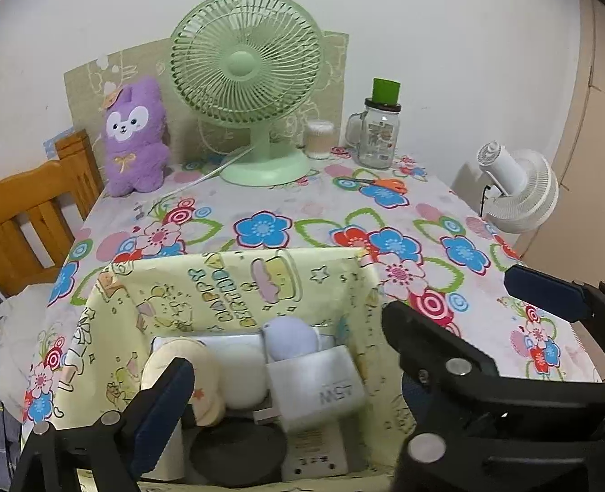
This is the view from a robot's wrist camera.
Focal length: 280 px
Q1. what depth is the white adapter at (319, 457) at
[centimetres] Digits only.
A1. 13.8

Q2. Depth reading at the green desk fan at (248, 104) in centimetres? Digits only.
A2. 34.3

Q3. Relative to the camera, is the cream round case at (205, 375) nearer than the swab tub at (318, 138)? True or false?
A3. true

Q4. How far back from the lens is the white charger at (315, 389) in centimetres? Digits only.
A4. 15.3

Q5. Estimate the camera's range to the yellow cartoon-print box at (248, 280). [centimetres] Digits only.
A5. 18.8

